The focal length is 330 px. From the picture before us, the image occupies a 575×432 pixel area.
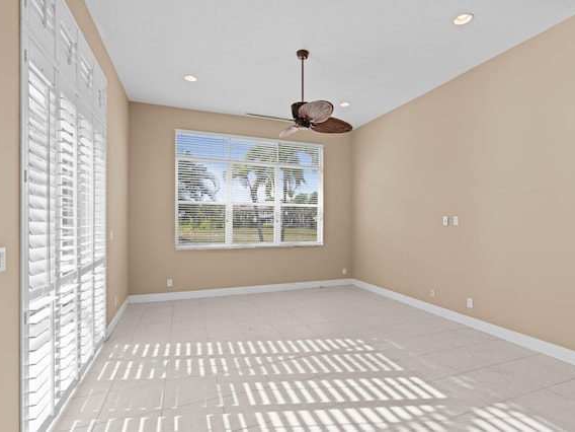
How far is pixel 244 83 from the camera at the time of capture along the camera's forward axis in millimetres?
4375

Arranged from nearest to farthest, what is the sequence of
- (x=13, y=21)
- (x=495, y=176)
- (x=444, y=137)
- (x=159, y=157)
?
(x=13, y=21), (x=495, y=176), (x=444, y=137), (x=159, y=157)

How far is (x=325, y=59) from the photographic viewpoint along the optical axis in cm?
372

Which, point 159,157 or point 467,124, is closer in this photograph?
point 467,124

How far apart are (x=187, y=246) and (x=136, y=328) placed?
1646 mm

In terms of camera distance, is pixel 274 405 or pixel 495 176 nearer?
pixel 274 405

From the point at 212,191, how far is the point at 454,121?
3.74m

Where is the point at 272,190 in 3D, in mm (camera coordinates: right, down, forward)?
(-259, -466, 5934)

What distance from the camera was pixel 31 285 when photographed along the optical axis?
1777 mm

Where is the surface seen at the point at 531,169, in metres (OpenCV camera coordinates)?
(2.45, -0.46, 3.23)

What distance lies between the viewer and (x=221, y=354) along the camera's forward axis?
3.15 m

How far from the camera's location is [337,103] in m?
5.09

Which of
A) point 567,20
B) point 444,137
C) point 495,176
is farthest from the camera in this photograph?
point 444,137

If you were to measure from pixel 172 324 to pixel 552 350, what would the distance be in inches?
159

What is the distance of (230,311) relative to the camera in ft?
15.1

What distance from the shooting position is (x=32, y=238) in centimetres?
178

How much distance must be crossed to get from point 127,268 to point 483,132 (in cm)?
506

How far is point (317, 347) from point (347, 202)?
3.62m

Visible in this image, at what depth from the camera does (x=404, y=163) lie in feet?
16.8

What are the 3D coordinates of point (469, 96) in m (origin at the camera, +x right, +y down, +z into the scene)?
(2.21, -1.45, 3.94)

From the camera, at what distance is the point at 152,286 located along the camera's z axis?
5.16 meters

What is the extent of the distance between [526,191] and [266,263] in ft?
12.9

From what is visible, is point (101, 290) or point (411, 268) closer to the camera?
point (101, 290)
